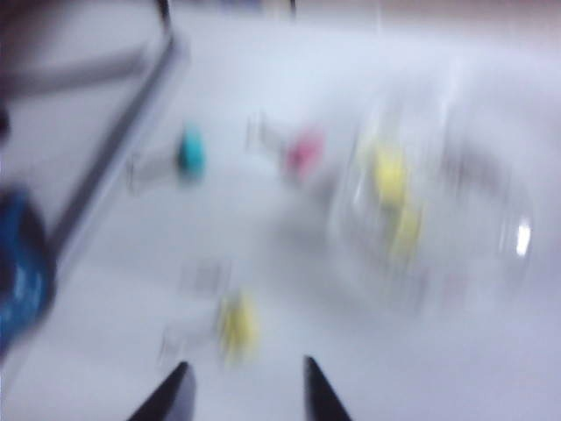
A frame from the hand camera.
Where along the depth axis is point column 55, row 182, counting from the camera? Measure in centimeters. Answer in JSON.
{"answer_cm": 25.6}
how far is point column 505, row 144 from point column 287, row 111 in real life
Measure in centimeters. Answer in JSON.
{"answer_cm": 13.3}
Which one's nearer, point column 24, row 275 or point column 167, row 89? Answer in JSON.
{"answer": "point column 24, row 275"}
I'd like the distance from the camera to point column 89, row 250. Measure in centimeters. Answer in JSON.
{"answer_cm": 23.5}
